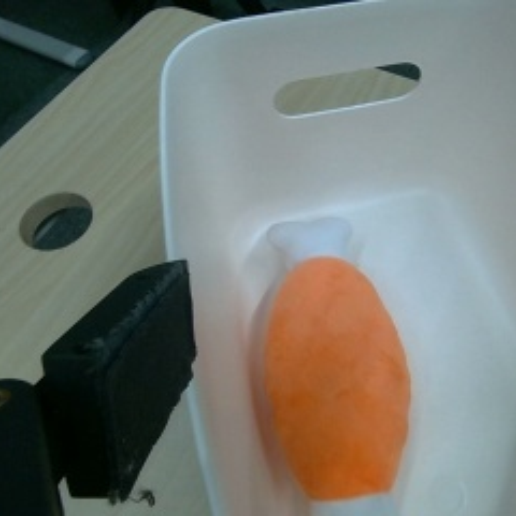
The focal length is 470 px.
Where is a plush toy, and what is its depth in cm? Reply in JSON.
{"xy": [336, 364], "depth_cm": 22.7}
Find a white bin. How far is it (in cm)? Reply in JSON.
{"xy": [514, 170], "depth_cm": 26.4}
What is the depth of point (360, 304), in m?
0.247
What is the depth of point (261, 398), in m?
0.258
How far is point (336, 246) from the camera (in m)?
0.285
